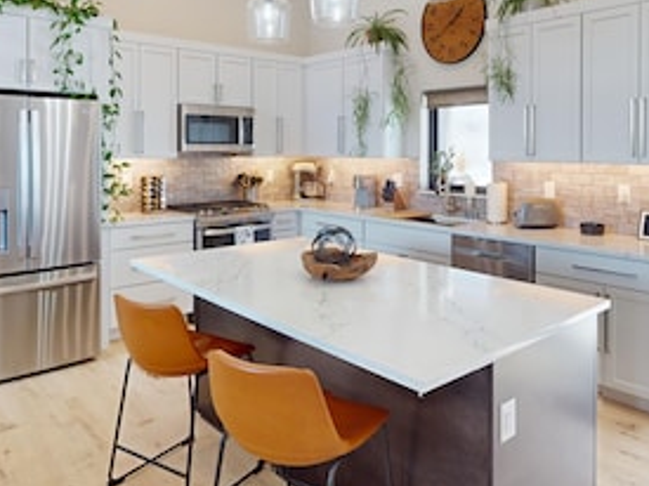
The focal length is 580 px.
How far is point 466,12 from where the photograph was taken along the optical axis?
454 centimetres

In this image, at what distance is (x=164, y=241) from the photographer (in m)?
4.67

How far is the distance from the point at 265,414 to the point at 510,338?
0.76 meters

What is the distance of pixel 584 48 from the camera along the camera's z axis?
3513 millimetres

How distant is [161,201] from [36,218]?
1453mm

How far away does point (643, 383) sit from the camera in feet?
10.6

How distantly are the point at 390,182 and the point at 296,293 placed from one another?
10.6 ft

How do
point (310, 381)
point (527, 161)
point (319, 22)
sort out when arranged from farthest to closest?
point (527, 161) > point (319, 22) > point (310, 381)

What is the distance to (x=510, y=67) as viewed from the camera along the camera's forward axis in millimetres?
3933

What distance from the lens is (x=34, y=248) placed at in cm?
384

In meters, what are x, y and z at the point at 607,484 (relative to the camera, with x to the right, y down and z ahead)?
(1.24, 1.05, 2.61)

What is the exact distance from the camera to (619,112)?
11.2 ft

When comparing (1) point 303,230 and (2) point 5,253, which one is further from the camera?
(1) point 303,230

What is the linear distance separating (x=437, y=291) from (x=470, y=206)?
2.47 meters

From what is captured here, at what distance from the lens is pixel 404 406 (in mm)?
2080

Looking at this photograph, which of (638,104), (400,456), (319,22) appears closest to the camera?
(400,456)

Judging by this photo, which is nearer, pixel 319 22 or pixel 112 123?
pixel 319 22

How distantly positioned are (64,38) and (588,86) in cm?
349

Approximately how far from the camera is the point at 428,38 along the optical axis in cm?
484

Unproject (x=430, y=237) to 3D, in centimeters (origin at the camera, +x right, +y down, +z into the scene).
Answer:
(78, -6, 424)

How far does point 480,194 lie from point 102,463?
129 inches

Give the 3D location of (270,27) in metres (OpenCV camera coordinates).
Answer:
(-0.27, -1.09, 2.84)

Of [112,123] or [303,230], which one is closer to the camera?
[112,123]
